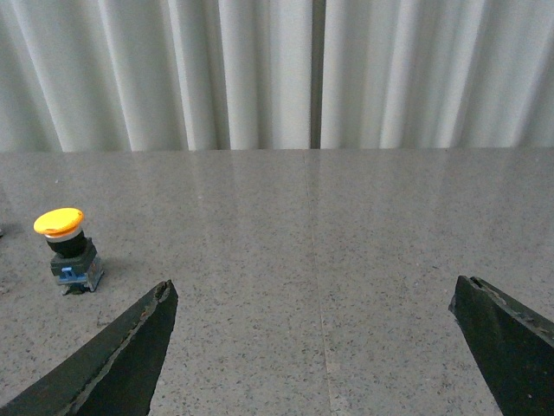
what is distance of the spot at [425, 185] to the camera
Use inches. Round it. Roughly 20 in
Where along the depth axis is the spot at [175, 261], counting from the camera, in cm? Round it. Roughly 37 cm
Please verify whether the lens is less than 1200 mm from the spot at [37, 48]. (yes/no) Yes
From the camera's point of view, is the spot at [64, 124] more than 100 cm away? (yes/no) No
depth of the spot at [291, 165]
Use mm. Roughly 594 mm
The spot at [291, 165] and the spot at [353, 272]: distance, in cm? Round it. Roughly 29 cm
